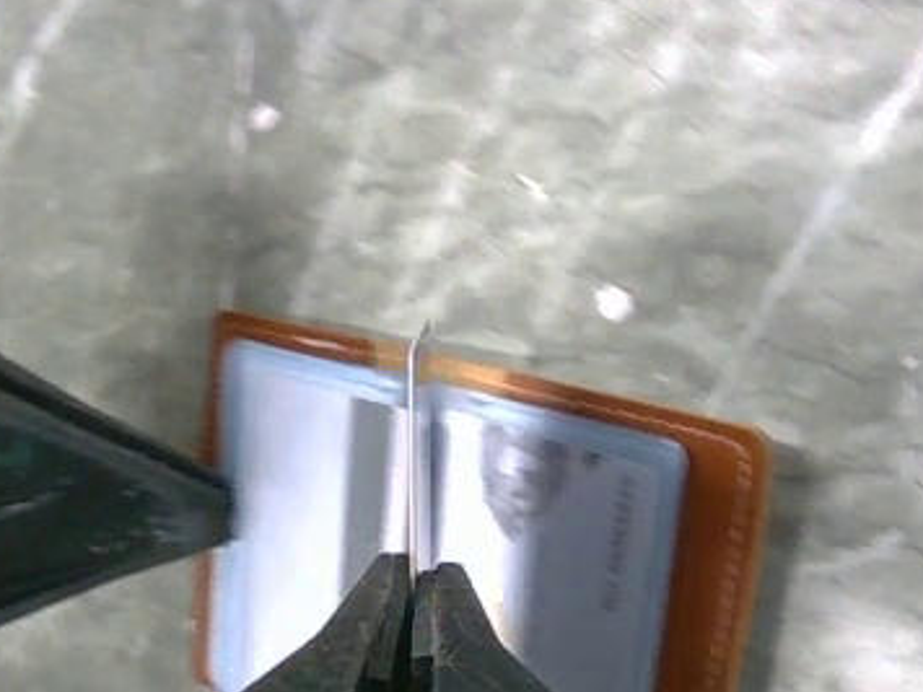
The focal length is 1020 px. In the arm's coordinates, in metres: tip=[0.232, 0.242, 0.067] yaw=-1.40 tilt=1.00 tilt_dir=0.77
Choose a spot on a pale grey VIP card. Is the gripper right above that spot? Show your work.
Pale grey VIP card: pixel (553, 504)
Where the gripper would land: (614, 528)
Error right in the picture: about -0.014 m
Error up in the picture: about 0.003 m
Picture right, in the arm's axes = (cos(yaw), sin(yaw)) = (cos(-1.40), sin(-1.40)) = (0.170, -0.985)
Picture up, in the arm's axes = (-sin(yaw), cos(yaw)) = (0.985, 0.170)
Move = error right * picture right + error up * picture up = -0.014 * (0.170, -0.985) + 0.003 * (0.985, 0.170) = (0.001, 0.014) m
Goal = tip + move = (0.232, 0.242) + (0.001, 0.014) = (0.233, 0.256) m
Length of the move = sqrt(0.001^2 + 0.014^2) = 0.014 m
Lined up (within 0.02 m)? 0.014 < 0.02, so yes
